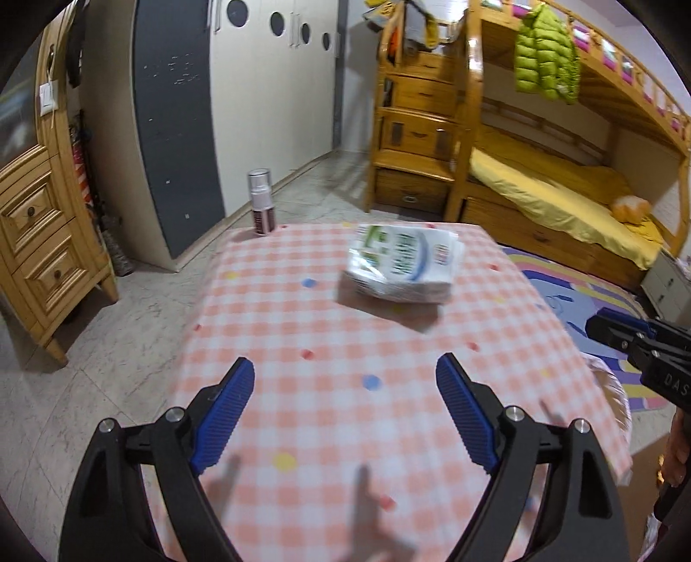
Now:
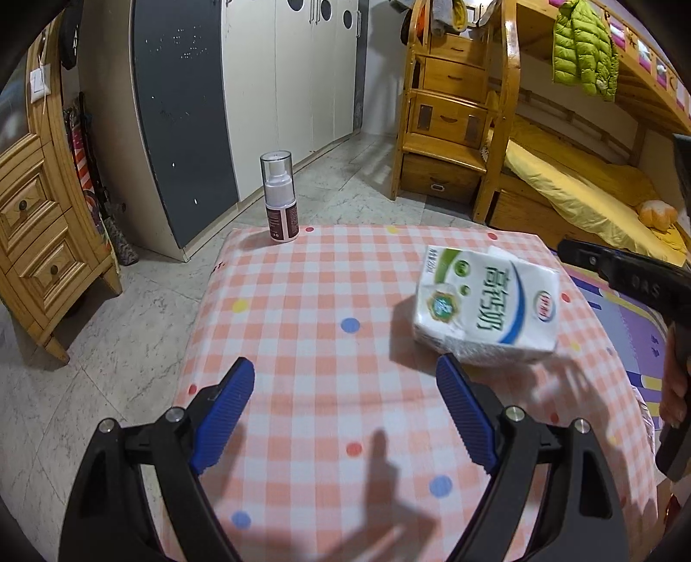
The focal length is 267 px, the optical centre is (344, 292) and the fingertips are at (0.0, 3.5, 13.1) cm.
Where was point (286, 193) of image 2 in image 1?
[266, 198]
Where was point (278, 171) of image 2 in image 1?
[260, 183]
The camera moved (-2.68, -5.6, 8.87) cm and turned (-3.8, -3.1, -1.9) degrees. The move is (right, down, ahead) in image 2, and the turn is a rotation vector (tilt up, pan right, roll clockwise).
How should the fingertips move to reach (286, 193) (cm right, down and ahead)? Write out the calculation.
In image 1: (266, 198)
Lens distortion: too large to triangulate
Estimated depth ≈ 24.8 cm
Right of the camera ≈ -5.8 cm
Down from the camera ≈ -9.8 cm
Offset = (right, down, depth) − fingertips = (-5.8, -9.8, 24.8) − (0.0, 3.5, 13.1) = (-5.8, -13.3, 11.7) cm
Would closing now pinch that exact spot? no
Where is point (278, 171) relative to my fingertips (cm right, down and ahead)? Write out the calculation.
In image 1: (260, 183)
Lens distortion: too large to triangulate
Estimated depth ≈ 23.3 cm
Right of the camera ≈ -6.4 cm
Down from the camera ≈ -11.7 cm
Offset = (right, down, depth) − fingertips = (-6.4, -11.7, 23.3) − (0.0, 3.5, 13.1) = (-6.4, -15.2, 10.2) cm
Would closing now pinch that exact spot? no
